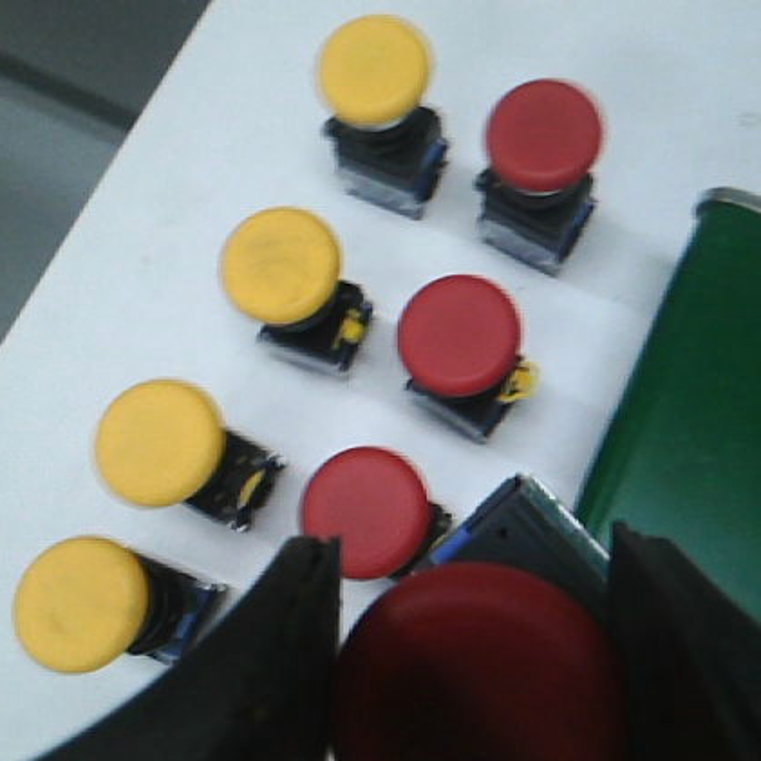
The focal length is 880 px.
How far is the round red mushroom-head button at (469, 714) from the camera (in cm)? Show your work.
Real span ~ 3.6 cm
Endpoints: (335, 714), (620, 714)
Apparent span = 620 - 335 = 285 px
Distance from the camera = focal length * real span / apparent span = 880 * 3.6 / 285 = 11.1 cm
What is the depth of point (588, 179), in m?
0.317
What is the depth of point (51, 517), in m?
0.338
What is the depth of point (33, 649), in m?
0.255
